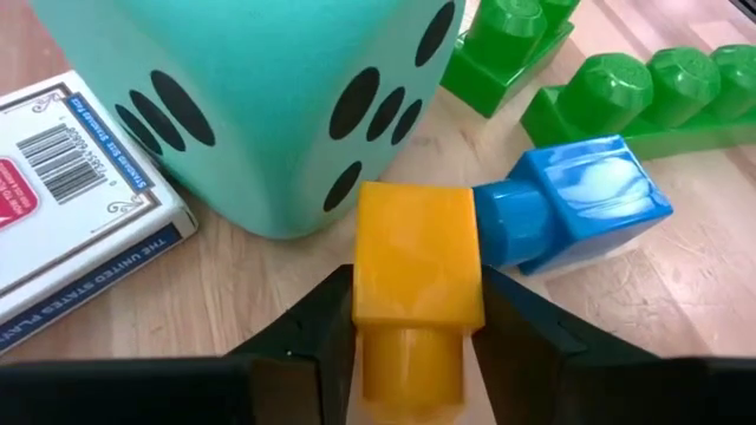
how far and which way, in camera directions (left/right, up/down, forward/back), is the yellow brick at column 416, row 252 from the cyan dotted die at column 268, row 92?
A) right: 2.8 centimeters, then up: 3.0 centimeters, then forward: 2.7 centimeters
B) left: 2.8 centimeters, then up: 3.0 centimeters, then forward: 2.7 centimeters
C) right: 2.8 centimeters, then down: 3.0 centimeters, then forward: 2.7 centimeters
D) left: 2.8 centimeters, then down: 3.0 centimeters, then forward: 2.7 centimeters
C)
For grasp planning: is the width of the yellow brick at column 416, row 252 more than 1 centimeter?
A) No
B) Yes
B)
